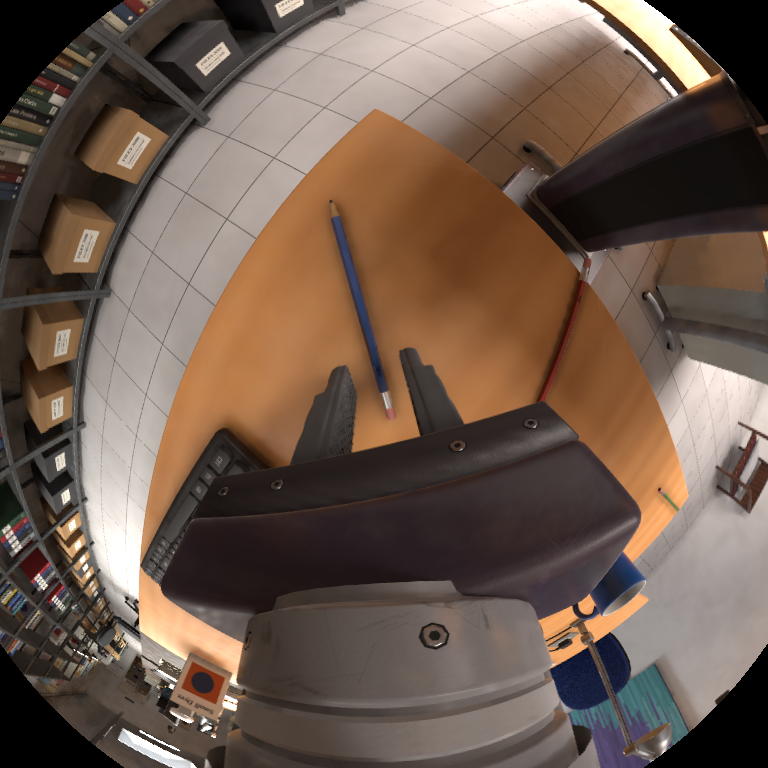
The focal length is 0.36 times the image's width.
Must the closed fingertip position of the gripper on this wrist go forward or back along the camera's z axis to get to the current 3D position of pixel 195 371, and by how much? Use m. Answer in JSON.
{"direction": "forward", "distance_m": 0.026}

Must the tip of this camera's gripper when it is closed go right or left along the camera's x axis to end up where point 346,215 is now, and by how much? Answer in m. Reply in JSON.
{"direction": "left", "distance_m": 0.023}

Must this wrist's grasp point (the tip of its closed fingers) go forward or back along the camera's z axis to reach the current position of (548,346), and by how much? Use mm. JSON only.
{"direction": "forward", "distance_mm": 20}

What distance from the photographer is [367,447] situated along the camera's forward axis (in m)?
0.228

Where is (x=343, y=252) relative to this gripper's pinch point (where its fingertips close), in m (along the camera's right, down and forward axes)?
(-0.024, -0.086, -0.004)

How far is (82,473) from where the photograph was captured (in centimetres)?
119.0

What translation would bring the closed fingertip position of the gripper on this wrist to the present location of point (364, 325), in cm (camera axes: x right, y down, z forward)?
(-0.9, -3.5, 1.0)

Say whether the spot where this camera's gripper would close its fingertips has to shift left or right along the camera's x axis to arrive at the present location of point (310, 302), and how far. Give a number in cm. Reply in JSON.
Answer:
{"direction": "left", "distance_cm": 5.0}

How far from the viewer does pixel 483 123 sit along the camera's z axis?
711mm

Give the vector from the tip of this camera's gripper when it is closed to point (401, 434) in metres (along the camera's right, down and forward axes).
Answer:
(0.019, 0.048, 0.040)

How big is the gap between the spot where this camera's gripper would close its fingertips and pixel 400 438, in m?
0.068

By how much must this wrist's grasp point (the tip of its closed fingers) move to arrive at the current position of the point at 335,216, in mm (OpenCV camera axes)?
(-30, -113, -11)

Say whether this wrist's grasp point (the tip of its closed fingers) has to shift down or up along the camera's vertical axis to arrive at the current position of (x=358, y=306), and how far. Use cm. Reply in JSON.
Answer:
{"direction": "up", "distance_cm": 4.8}

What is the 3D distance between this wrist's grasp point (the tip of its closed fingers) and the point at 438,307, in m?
0.068

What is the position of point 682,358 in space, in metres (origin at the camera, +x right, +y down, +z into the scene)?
(1.734, -0.148, 0.946)

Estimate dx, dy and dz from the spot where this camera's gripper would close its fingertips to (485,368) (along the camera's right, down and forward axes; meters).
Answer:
(0.085, -0.005, 0.025)

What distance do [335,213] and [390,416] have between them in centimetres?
15.8

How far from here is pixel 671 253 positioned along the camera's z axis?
0.756 meters
